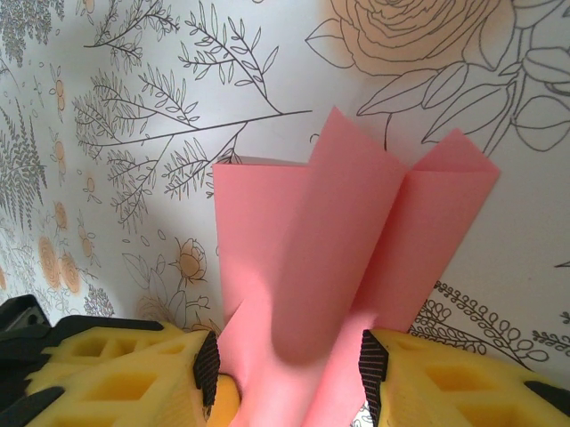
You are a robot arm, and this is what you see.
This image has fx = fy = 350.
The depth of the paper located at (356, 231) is 87 mm.
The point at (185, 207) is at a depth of 136 mm.
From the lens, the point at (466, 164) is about 71 mm away.
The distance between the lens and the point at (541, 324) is 68 mm.
